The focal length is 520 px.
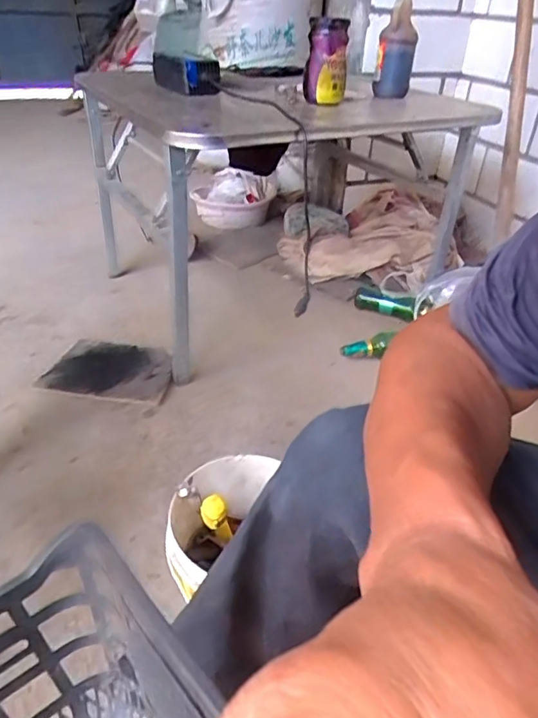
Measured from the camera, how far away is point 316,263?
155.5 cm

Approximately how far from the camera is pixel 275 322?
1412 millimetres

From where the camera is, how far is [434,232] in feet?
4.673

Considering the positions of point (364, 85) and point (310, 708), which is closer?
point (310, 708)

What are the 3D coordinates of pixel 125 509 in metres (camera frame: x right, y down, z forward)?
(-0.245, 0.258, 0.884)

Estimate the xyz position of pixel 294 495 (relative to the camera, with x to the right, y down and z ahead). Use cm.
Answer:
(1.8, 9.7, 36.5)

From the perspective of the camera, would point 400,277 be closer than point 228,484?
No

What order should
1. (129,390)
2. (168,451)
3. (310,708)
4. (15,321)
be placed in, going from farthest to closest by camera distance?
(15,321) > (129,390) > (168,451) > (310,708)

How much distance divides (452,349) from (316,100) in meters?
0.879

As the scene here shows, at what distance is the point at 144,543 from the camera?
0.834 metres

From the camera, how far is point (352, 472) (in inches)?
13.33

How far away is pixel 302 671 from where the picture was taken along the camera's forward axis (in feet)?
0.314

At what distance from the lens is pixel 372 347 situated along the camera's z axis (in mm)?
1254

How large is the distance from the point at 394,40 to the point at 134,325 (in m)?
0.896

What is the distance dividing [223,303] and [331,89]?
0.636 m

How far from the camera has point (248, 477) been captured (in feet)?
2.524

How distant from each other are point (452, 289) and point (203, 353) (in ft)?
2.030

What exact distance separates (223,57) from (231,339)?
4.007 ft

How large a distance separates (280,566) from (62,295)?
128.9 centimetres

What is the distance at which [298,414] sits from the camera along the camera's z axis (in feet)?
3.564

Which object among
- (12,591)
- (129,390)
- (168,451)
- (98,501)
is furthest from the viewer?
(129,390)

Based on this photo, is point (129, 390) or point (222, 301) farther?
point (222, 301)

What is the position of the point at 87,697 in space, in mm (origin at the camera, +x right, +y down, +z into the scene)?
(-98, 182, 278)
